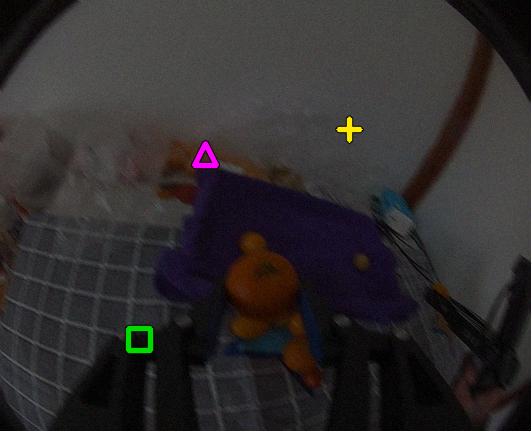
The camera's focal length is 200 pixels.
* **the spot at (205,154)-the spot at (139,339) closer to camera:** the spot at (139,339)
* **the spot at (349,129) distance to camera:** 16.8 inches
